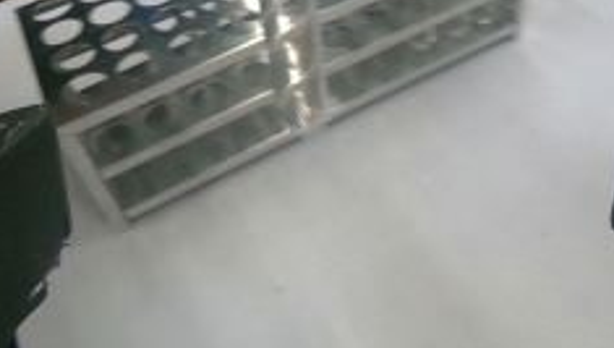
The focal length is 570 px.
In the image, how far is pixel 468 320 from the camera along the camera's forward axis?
22.3 centimetres

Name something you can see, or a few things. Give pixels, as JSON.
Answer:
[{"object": "silver metal tube rack", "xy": [296, 51]}]

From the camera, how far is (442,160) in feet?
0.896

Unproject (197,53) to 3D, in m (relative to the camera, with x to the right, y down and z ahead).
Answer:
(-0.046, -0.050, 0.233)

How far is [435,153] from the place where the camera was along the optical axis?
27.7cm

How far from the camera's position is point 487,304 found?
226 millimetres

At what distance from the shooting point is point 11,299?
2.90 inches

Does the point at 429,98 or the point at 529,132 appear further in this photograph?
the point at 429,98

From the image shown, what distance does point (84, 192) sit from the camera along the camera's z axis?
28.9 cm

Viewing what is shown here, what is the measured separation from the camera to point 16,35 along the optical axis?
0.388m

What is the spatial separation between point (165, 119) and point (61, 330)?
0.327 feet

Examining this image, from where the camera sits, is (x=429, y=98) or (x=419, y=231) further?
(x=429, y=98)

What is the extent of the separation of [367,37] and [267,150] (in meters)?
0.074

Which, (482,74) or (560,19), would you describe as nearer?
(482,74)

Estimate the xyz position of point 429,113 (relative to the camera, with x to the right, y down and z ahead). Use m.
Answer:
(0.064, -0.031, 0.294)

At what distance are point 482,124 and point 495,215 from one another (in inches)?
2.16

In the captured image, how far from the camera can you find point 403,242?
248mm

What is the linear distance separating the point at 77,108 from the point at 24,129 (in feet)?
0.505
